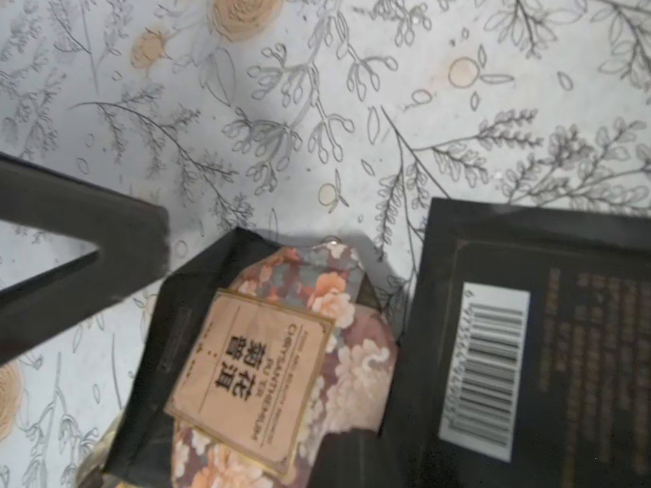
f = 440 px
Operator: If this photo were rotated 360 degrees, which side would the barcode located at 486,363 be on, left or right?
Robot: right
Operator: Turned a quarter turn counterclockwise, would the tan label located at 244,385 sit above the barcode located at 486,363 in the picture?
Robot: no
